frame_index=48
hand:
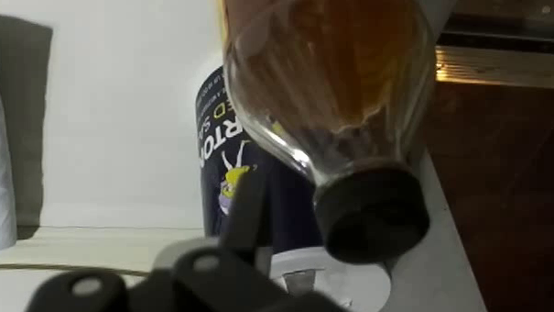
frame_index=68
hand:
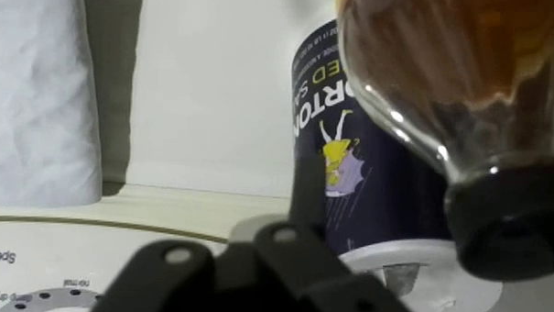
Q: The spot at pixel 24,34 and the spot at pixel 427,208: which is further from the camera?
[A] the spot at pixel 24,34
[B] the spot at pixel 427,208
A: [A]
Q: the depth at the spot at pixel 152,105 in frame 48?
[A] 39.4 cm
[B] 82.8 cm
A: [A]
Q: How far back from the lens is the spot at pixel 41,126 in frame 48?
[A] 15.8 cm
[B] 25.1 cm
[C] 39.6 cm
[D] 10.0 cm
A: [C]
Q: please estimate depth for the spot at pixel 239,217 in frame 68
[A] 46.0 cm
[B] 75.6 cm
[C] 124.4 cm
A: [A]
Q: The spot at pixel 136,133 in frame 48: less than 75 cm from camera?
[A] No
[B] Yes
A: [B]
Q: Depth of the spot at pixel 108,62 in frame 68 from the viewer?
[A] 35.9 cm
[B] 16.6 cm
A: [A]
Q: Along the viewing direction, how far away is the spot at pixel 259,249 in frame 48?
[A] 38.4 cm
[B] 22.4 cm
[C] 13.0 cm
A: [C]
